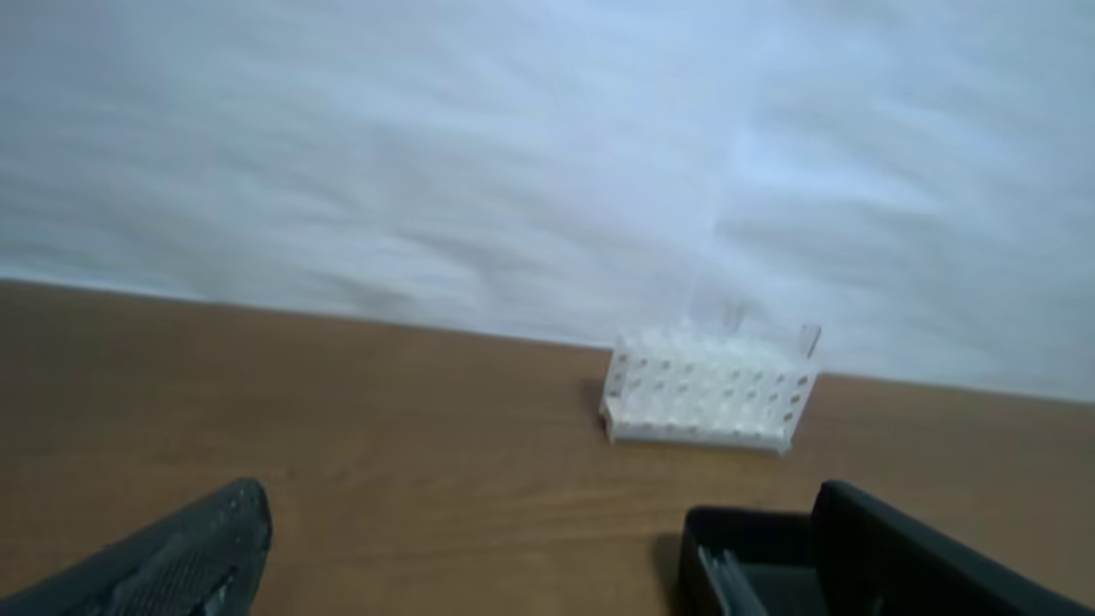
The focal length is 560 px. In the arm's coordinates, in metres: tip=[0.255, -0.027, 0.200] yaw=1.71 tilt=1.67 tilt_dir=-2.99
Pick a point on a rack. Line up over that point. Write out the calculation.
Rack: at (709, 392)
Spot straight below the gripper: below the picture
Offset right in the picture ≈ 0.172 m
Offset up in the picture ≈ 0.361 m
Picture right, in the arm's axes = (cos(yaw), sin(yaw)) = (cos(1.71), sin(1.71)) = (-0.139, 0.990)
Picture up, in the arm's axes = (-sin(yaw), cos(yaw)) = (-0.990, -0.139)
Move = offset right · picture right + offset up · picture up = 0.172 · (-0.139, 0.990) + 0.361 · (-0.990, -0.139) = (-0.381, 0.120) m
Target = tip + move = (0.255, -0.027) + (-0.381, 0.120) = (-0.126, 0.093) m
Length of the move = √((-0.381)² + 0.120²) = 0.399 m
Lined up already (within 0.02 m)? 0.399 ≥ 0.02, so no
